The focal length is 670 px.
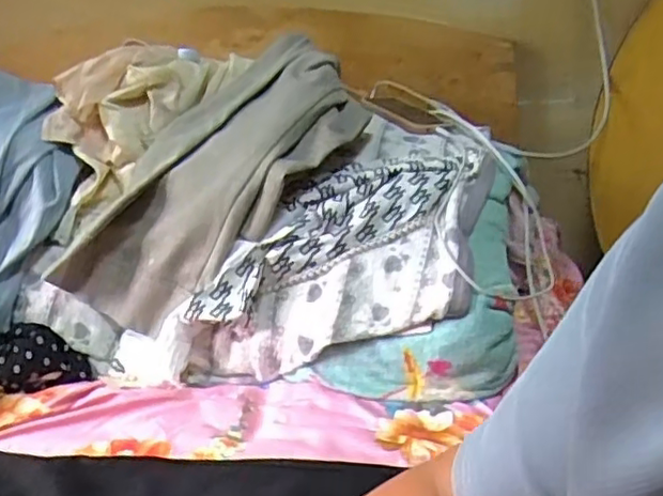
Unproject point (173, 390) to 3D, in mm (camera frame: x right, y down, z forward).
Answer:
(-203, 184, 862)

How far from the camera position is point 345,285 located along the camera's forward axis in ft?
2.846

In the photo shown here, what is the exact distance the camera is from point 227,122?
1.049m

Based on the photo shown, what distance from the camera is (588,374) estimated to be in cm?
29.4

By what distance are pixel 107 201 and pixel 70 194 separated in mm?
61

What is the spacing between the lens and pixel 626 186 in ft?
4.126

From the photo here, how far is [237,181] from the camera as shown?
98.5 cm

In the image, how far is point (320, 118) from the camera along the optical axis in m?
0.998

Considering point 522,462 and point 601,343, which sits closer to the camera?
point 601,343

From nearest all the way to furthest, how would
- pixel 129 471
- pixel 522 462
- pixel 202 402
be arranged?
pixel 522 462
pixel 129 471
pixel 202 402

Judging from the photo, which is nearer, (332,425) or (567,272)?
(332,425)

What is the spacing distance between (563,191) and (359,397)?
86.5 cm

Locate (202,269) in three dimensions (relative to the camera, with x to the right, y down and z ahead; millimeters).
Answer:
(-181, 31, 943)

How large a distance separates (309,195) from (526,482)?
66.1 centimetres

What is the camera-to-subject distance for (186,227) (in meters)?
0.966

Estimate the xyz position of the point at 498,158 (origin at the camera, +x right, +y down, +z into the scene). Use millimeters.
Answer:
(265, -141, 1061)

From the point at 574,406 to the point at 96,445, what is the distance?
636mm

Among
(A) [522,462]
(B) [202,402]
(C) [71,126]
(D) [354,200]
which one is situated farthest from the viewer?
(C) [71,126]

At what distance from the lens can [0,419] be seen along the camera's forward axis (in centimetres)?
84.5

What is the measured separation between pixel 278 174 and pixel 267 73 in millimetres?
305

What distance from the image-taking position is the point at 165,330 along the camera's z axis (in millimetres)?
925

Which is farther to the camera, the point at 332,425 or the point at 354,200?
the point at 354,200

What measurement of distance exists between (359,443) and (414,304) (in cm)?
18.5
